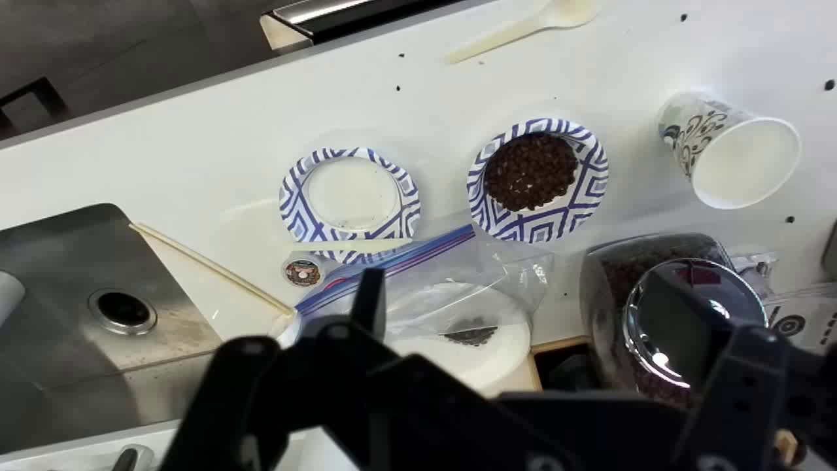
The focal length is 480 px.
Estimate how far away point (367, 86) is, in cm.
47.8
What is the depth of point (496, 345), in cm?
69.4
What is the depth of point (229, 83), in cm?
47.4
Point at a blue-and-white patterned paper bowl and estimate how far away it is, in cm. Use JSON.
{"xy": [541, 224], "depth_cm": 55.5}
